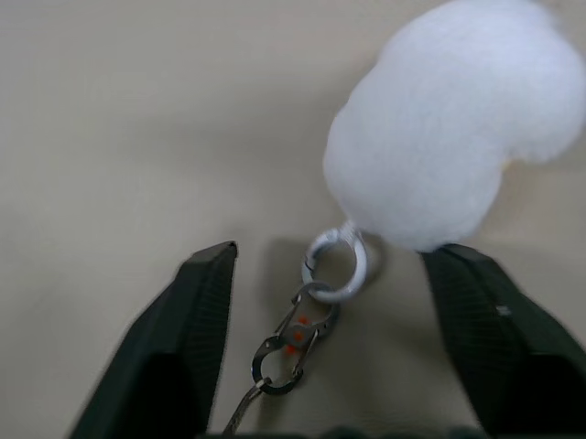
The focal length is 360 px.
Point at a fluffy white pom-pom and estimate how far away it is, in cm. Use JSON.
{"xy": [449, 128], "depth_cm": 8.2}
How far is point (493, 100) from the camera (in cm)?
8.6
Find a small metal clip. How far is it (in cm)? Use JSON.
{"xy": [288, 347], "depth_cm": 10.5}
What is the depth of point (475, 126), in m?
0.084
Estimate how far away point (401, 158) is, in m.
0.087
